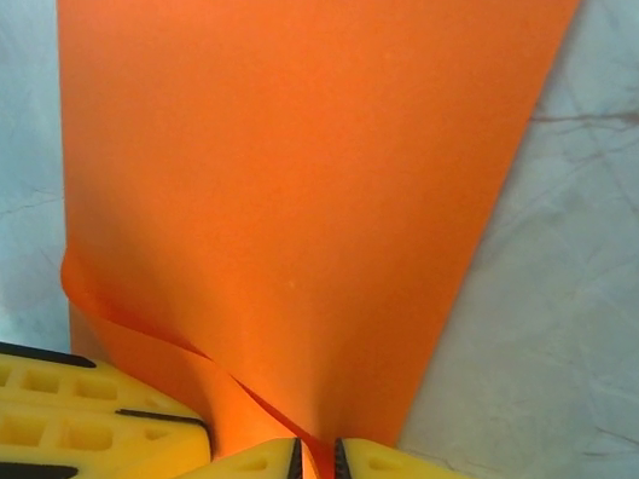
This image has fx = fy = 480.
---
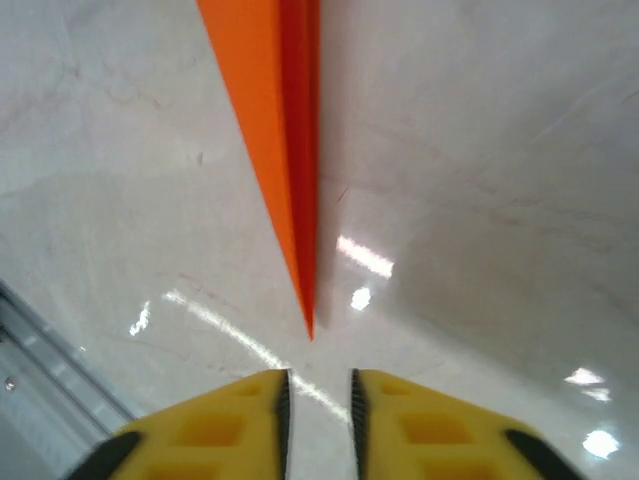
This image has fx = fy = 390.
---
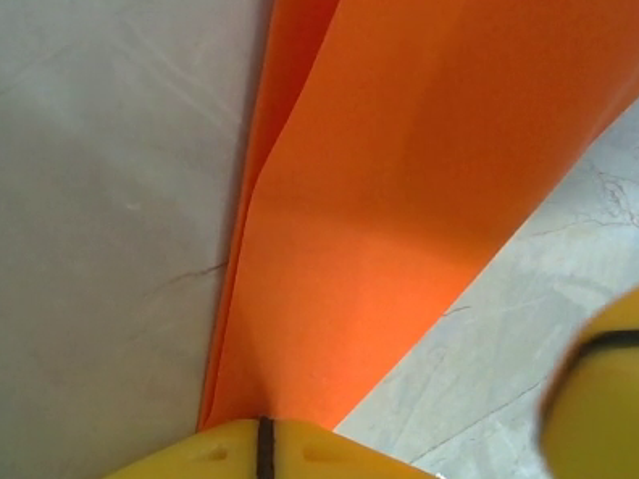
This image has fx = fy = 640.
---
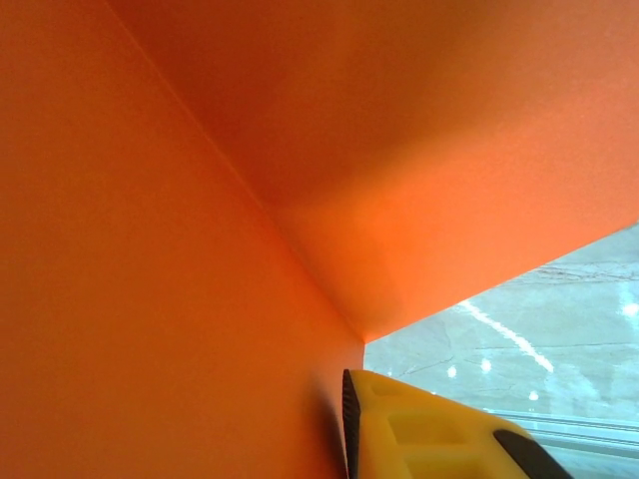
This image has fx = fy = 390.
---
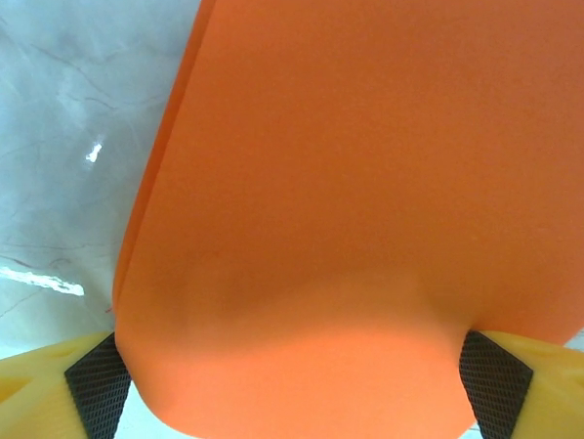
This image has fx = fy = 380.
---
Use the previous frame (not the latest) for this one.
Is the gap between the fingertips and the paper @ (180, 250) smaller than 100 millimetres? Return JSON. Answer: {"estimate": true}
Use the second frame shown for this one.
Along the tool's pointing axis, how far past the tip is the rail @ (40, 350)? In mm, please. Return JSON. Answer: {"estimate_mm": 125}
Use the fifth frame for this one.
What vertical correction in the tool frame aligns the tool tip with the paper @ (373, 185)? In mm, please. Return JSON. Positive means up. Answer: {"up_mm": 44}
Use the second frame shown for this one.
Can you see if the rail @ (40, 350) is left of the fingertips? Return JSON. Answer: {"estimate": true}
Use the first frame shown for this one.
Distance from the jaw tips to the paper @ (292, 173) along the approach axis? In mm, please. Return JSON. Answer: {"estimate_mm": 16}
